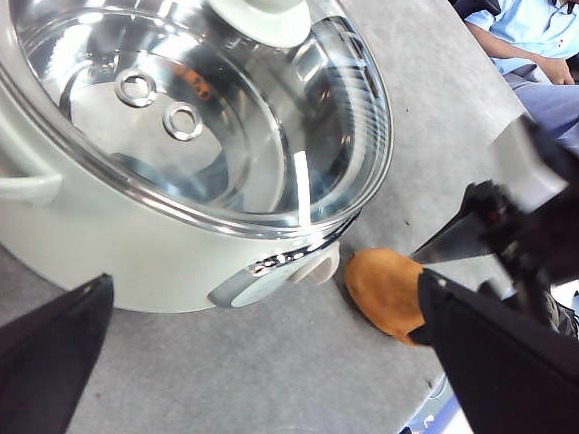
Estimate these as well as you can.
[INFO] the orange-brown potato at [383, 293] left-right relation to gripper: right
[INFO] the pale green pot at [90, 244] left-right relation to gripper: left
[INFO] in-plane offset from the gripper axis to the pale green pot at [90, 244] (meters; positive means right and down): (-0.082, 0.024)
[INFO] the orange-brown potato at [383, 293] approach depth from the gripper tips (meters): 0.211
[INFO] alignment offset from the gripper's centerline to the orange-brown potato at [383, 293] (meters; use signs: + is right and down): (0.093, 0.132)
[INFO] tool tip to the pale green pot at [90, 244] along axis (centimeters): 8.3
